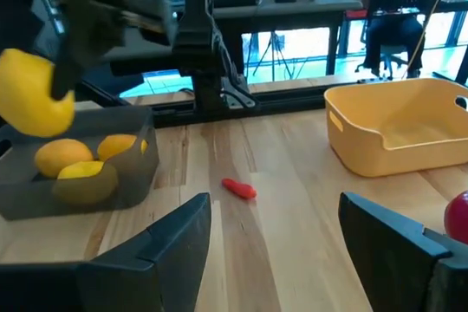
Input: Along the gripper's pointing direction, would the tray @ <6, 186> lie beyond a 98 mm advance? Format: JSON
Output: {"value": true}
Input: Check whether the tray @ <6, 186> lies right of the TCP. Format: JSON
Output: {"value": false}
